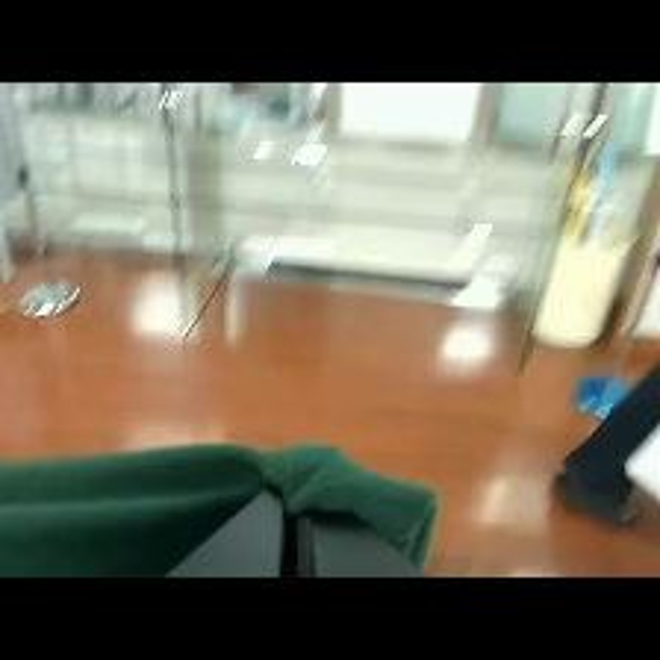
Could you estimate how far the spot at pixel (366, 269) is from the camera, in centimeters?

136.5 centimeters

